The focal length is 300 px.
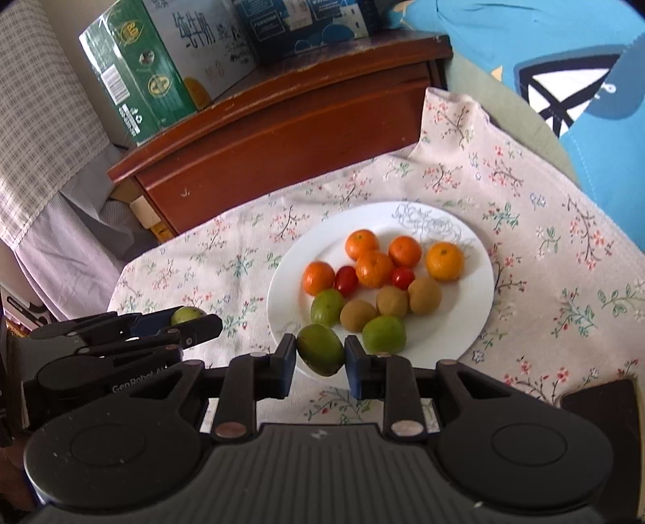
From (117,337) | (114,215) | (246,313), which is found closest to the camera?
(117,337)

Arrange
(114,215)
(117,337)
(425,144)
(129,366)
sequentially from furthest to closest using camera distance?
(114,215)
(425,144)
(117,337)
(129,366)

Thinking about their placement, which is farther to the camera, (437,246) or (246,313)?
(246,313)

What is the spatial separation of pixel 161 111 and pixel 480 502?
0.42 meters

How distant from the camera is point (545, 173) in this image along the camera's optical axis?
176mm

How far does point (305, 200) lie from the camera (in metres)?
0.39

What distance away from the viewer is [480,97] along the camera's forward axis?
24.7 centimetres

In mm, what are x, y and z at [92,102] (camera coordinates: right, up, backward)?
(-595, 447, -529)

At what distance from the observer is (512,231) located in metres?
0.25

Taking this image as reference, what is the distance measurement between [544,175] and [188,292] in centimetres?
40.4

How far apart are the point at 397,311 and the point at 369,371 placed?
13.1cm

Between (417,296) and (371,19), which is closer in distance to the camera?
(417,296)

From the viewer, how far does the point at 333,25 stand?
1.295ft

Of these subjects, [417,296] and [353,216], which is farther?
[353,216]

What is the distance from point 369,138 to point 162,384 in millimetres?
375

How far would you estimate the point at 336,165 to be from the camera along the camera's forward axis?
39.4 centimetres

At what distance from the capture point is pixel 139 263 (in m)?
0.45

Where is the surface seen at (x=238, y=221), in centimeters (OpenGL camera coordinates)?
(-11.1, 6.9, -40.7)

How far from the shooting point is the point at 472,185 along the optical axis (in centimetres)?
30.5

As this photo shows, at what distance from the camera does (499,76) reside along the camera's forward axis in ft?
0.62

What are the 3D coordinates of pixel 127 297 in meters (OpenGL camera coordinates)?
(-0.303, -0.042, -0.407)

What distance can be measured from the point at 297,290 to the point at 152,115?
28.9 cm

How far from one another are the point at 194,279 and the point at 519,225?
15.27 inches
